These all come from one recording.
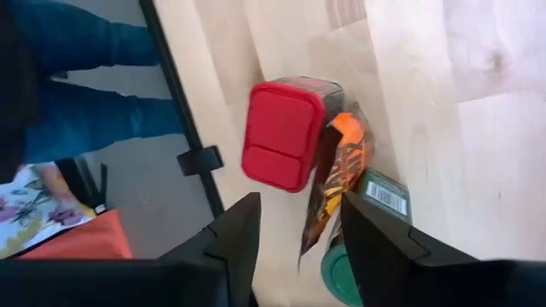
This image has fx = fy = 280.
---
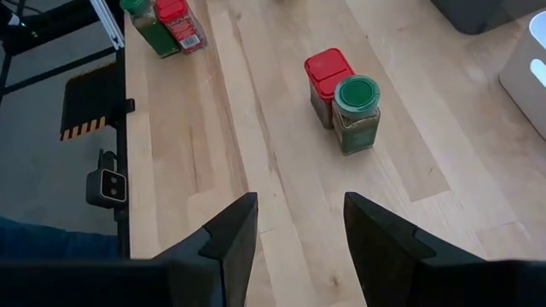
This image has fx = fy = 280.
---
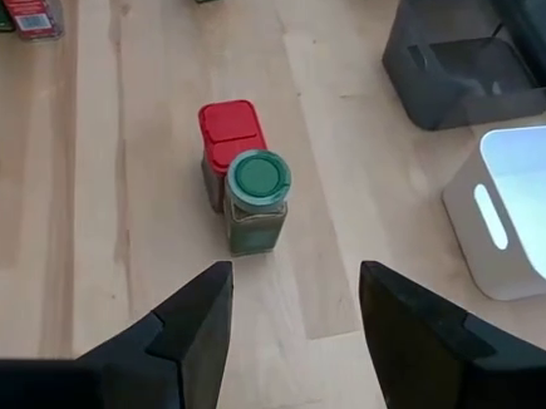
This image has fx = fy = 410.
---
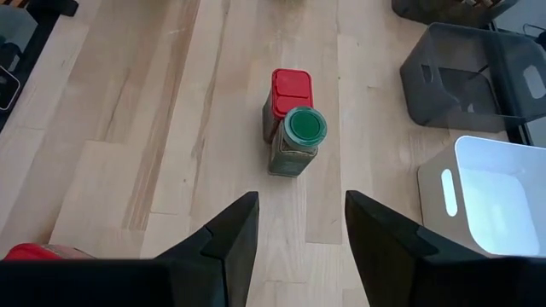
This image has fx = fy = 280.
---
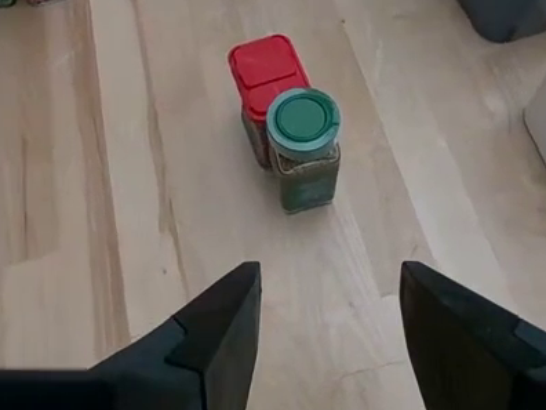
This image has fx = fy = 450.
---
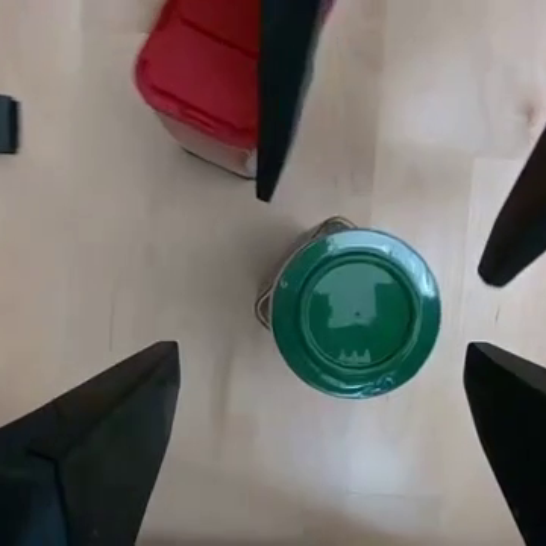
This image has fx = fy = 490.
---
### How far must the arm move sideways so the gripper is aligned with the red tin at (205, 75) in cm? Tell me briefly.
Roughly 3.2 cm to the left.

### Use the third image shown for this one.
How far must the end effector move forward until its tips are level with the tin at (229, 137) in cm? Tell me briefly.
Something like 22.3 cm.

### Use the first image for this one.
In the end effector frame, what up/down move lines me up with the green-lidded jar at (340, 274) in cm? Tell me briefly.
Target offset 6.0 cm down.

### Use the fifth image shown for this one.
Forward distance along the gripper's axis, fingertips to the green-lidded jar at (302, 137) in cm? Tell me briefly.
The green-lidded jar at (302, 137): 16.4 cm.

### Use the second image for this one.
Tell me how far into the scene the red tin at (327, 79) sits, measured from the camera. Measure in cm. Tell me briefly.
I'd say 31.8 cm.

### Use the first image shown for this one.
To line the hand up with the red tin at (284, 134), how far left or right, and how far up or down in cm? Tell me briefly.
Go 0.5 cm to the left and 0.8 cm up.

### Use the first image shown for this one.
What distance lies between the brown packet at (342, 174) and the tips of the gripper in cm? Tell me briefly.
Around 7.1 cm, I'd say.

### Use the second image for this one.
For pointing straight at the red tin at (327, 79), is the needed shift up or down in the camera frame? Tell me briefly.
Move up in the image.

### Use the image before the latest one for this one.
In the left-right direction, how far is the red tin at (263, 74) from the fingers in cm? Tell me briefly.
Roughly 2.8 cm to the left.

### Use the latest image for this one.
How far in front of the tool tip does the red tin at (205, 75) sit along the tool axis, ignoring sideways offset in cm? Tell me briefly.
The red tin at (205, 75): 6.4 cm.

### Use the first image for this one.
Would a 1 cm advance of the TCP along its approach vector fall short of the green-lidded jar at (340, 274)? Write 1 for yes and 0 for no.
1

